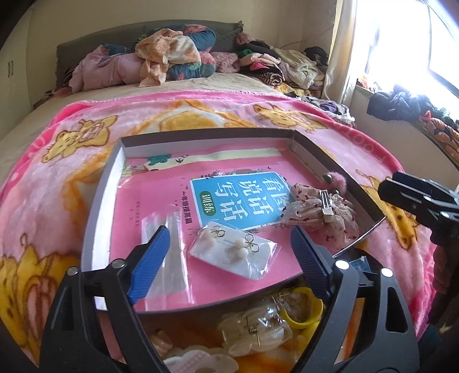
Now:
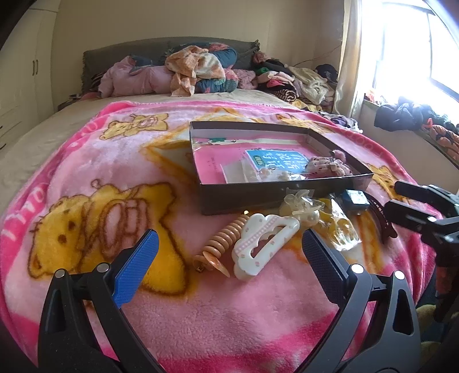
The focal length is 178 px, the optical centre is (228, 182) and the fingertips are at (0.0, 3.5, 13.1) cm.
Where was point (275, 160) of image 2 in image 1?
[235, 200]
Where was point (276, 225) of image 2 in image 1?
[198, 368]
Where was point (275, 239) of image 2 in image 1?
out of view
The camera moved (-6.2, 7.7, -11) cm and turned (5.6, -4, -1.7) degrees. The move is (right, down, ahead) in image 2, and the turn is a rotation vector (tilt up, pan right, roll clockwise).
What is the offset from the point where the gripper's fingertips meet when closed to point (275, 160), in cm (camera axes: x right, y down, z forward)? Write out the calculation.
In image 1: (235, 200)
Lens distortion: small
With the camera's turn undone = (235, 200) rotated by (-5.6, 4, 1.7) degrees = (247, 218)
Disparity in y = 218 - 160 = 58 px
Pixels from centre = 218 - 182 = 36 px
Depth = (focal length * move down - pixels from centre * move ahead) / disparity = (178 * 7.7 - 36 * (-11)) / 58 = (1370.6 - (-396)) / 58 = 1766.6 / 58 = 30.5 cm
Right of the camera: about 8.3 cm
Down from the camera: about -3.9 cm
Offset = (right, down, depth) - fingertips = (8.3, -3.9, 30.5) - (0.0, 3.5, 13.1) = (8.3, -7.4, 17.4) cm
If I closed now, would that point be between the fingertips? no
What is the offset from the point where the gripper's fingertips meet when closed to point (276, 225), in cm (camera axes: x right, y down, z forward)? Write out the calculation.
In image 1: (198, 368)
Lens distortion: too large to triangulate
Depth: about 15.9 cm
Right of the camera: about 4.5 cm
Down from the camera: about 4.0 cm
Offset = (right, down, depth) - fingertips = (4.5, 4.0, 15.9) - (0.0, 3.5, 13.1) = (4.5, 0.5, 2.8) cm
If I closed now, would that point be between the fingertips? no
